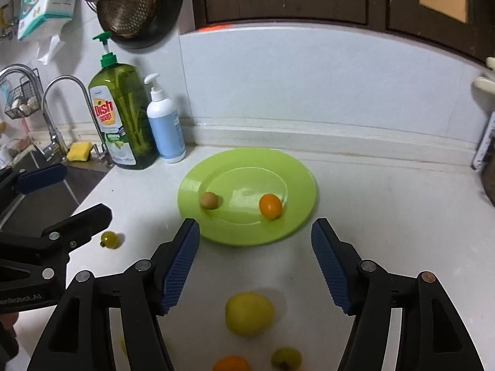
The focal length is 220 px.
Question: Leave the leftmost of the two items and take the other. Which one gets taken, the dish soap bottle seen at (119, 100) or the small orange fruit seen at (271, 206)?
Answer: the small orange fruit

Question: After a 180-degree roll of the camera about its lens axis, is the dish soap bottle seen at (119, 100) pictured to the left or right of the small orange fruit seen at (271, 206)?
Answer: right

